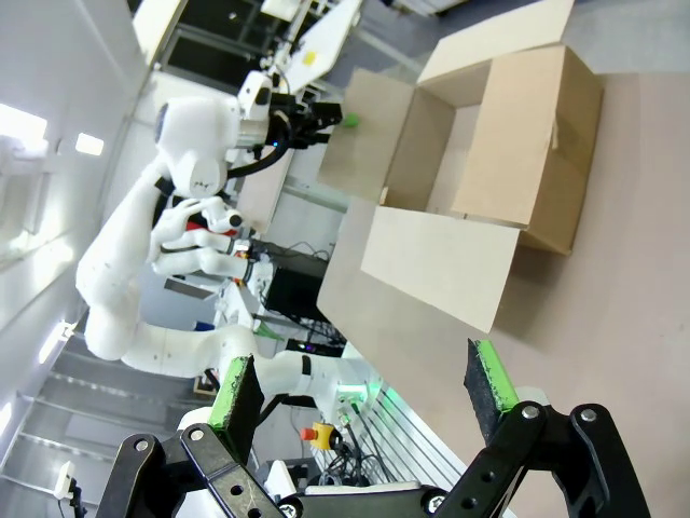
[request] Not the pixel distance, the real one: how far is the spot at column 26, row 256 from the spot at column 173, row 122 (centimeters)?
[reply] My estimate is 319.4cm.
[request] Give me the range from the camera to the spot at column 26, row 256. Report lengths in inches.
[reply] Close to 101.2in.
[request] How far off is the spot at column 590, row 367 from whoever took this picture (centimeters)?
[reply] It's about 38.3cm away.
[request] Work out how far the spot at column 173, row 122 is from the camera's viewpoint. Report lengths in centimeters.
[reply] About 52.9cm.
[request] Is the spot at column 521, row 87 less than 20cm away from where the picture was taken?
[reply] no
